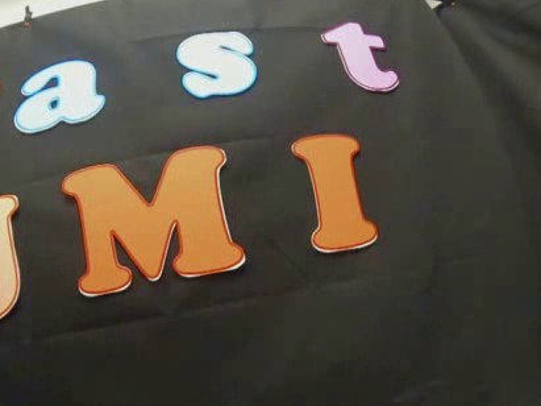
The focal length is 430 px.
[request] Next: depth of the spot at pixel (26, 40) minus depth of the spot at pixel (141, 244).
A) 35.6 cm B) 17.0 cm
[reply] B
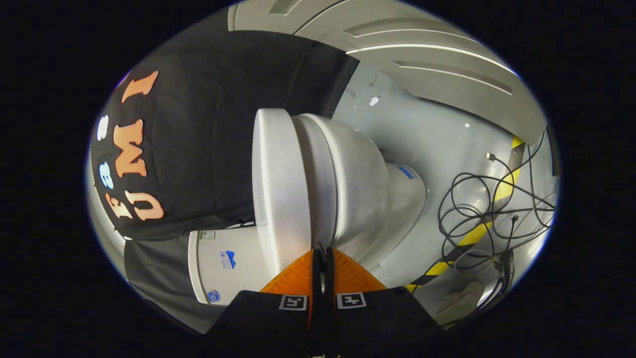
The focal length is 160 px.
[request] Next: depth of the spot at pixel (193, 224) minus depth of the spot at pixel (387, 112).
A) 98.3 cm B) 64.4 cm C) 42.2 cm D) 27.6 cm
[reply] C
